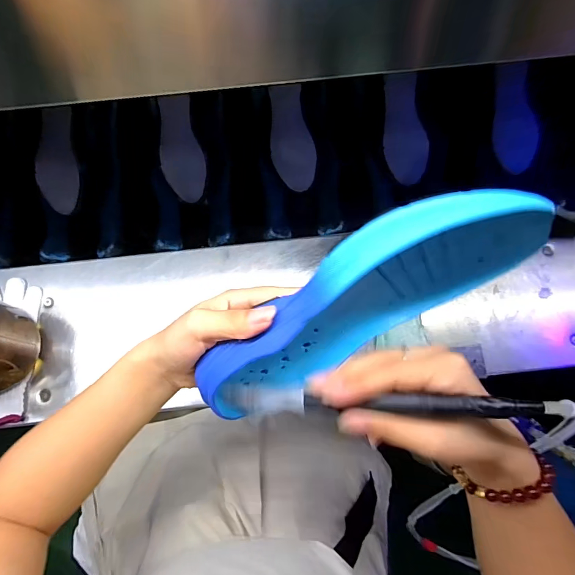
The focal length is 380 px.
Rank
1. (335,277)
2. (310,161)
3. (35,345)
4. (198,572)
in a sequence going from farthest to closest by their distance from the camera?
(310,161) → (35,345) → (198,572) → (335,277)

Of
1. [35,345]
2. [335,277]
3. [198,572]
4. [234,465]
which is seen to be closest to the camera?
[335,277]

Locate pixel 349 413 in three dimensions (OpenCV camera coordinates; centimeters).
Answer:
(3.6, 7.7, 23.3)

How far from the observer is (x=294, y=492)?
0.419 metres

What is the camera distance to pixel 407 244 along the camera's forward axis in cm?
21.3

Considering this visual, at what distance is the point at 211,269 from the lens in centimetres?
56.2

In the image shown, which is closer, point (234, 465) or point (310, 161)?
point (234, 465)

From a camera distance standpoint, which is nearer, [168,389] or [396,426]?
[396,426]

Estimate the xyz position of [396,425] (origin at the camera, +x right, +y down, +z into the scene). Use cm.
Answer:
(6.4, 8.3, 23.0)

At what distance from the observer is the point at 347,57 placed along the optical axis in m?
0.617

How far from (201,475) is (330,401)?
27.5cm

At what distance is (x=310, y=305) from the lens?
23.0cm

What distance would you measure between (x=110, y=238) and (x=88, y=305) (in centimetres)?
13.0

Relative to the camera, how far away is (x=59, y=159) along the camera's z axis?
592 mm

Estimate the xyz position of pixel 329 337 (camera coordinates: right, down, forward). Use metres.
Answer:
(0.028, 0.036, 0.277)

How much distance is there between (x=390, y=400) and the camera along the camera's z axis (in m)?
0.228

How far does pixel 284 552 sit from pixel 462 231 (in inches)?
10.46

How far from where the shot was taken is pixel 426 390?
22.4 cm

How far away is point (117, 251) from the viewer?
59.8 centimetres

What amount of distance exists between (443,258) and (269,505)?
1.021 feet

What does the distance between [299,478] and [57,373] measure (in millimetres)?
371

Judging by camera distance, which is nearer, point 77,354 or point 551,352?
point 77,354

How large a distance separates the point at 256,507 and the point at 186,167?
0.511 metres
